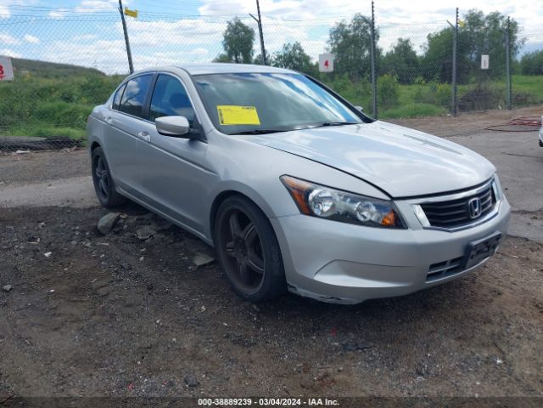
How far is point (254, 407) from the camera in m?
2.44

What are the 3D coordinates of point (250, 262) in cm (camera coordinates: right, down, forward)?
(-13, 37, 328)

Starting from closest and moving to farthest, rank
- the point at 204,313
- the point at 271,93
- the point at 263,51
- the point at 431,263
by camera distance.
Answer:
the point at 431,263
the point at 204,313
the point at 271,93
the point at 263,51

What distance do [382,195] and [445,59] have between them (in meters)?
17.1

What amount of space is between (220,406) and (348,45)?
57.4ft

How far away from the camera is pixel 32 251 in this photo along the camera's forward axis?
4.49m

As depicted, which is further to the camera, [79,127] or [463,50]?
[463,50]

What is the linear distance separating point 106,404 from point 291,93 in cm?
274

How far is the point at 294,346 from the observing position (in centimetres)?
294

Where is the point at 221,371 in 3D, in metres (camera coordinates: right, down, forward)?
(-0.26, 0.89, 2.72)

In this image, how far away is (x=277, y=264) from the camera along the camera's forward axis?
2.96 meters

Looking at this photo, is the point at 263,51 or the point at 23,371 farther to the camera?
the point at 263,51

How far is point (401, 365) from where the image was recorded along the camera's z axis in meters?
2.73

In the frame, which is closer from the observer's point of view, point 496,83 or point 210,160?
point 210,160

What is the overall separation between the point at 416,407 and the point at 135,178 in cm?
320

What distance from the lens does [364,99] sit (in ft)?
58.9

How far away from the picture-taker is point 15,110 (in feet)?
43.0

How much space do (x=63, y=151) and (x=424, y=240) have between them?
902cm

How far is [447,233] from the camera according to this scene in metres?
2.76

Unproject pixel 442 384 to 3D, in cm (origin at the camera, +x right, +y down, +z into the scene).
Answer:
(86, 90, 256)

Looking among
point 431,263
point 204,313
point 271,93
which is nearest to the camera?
point 431,263

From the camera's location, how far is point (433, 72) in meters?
18.1

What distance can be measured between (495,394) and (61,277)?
311cm
